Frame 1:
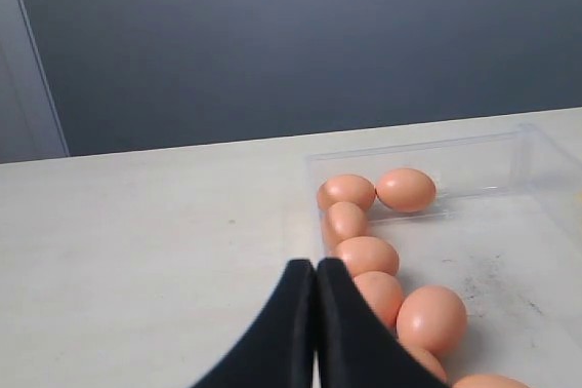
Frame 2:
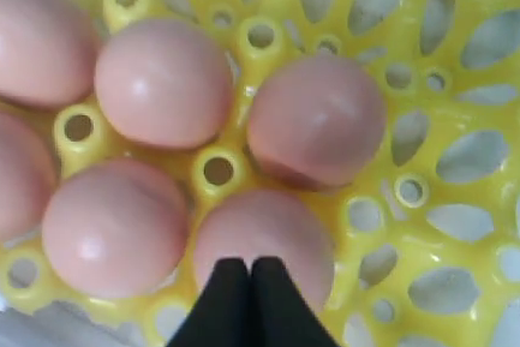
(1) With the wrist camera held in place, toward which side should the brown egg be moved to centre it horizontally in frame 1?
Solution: left
